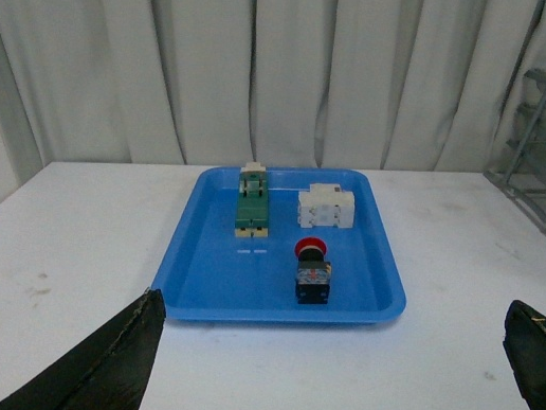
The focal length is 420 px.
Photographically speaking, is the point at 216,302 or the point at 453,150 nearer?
the point at 216,302

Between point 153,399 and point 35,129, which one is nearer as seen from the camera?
point 153,399

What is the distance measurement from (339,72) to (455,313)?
15.04 inches

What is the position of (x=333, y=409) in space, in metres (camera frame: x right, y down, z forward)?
(0.051, 0.172, 0.351)

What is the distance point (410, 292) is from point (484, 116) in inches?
14.10

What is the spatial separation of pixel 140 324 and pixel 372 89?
0.63 meters

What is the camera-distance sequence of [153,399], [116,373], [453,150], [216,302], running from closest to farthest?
[116,373]
[153,399]
[216,302]
[453,150]

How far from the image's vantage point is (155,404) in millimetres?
358

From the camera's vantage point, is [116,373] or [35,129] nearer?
[116,373]

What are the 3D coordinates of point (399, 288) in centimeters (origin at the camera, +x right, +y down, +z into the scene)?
(13.1, 8.7, 43.2)

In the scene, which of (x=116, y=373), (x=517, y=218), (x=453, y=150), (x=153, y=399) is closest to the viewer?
(x=116, y=373)

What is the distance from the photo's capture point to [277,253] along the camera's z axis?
1.756 feet

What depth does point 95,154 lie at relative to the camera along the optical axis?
2.436 feet

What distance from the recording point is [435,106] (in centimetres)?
66.8

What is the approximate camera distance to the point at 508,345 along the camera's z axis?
0.317 ft

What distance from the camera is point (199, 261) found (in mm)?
524

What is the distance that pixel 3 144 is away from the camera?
2.180 ft

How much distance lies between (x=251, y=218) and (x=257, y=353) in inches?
7.70

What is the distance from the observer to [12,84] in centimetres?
66.4

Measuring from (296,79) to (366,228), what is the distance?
251mm

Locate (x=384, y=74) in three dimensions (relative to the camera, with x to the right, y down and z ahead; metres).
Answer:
(0.170, -0.198, 0.637)

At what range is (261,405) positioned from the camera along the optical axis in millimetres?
355

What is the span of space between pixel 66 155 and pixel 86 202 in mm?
152
